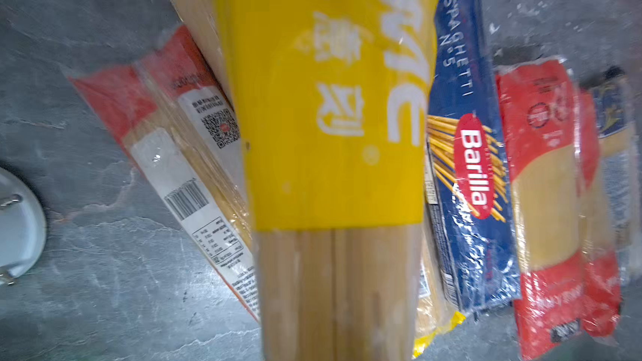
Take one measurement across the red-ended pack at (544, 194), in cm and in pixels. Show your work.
Actual size ≈ 27.6 cm
Opposite edges: (535, 61), (556, 345)
Size in the image = √((556 − 535)² + (345 − 61)²) = 285 px
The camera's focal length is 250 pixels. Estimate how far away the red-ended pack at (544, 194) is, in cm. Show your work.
Depth = focal length × actual size / size in the image = 250 × 27.6 / 285 = 24.2 cm
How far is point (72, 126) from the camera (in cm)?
18.9
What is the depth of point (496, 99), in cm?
21.0
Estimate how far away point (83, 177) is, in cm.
19.5
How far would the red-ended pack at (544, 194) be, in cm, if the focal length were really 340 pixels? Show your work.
Depth = focal length × actual size / size in the image = 340 × 27.6 / 285 = 32.9 cm
